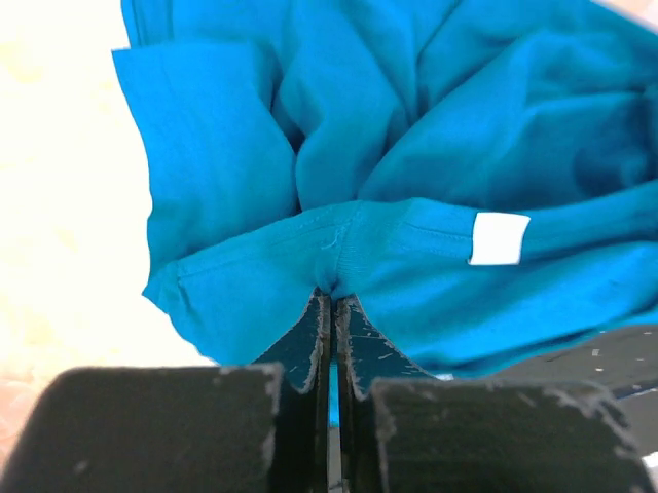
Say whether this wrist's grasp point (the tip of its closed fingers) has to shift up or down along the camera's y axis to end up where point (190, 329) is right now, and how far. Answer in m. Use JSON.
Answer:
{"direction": "down", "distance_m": 0.022}

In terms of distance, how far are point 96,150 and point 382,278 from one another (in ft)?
0.60

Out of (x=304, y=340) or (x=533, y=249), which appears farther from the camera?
(x=533, y=249)

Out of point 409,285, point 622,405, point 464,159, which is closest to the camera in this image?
point 409,285

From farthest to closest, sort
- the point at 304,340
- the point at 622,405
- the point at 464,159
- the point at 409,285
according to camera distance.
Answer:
the point at 622,405, the point at 464,159, the point at 409,285, the point at 304,340

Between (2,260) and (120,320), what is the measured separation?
0.248ft

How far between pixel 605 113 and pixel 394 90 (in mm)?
116

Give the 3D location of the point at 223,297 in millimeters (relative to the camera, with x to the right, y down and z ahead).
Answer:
(-51, 23, 187)

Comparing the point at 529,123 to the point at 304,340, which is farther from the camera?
the point at 529,123

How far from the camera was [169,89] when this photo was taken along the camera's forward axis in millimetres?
212

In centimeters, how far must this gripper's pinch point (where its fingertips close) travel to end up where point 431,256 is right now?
4.9

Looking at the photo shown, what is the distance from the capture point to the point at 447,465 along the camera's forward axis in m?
0.03

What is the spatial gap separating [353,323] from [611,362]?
0.27 m

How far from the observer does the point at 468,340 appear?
0.18m

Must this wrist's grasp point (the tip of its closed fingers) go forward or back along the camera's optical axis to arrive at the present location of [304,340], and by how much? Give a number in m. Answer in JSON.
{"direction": "back", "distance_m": 0.054}

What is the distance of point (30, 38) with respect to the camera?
0.706ft

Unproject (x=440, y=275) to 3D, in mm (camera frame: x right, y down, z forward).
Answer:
(47, 13, 178)

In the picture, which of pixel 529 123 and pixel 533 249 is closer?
pixel 533 249

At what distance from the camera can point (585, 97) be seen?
0.705 feet

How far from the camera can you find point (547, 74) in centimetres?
21.5

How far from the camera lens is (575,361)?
28.0 cm

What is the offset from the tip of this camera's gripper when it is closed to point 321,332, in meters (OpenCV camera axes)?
(-0.004, 0.002, -0.048)

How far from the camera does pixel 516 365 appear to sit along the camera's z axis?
0.905 ft

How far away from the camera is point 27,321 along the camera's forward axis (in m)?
0.24

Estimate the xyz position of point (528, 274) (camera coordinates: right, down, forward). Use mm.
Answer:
(89, 13, 183)

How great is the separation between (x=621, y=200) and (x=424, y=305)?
10.6 cm

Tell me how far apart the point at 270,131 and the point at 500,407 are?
7.83 inches
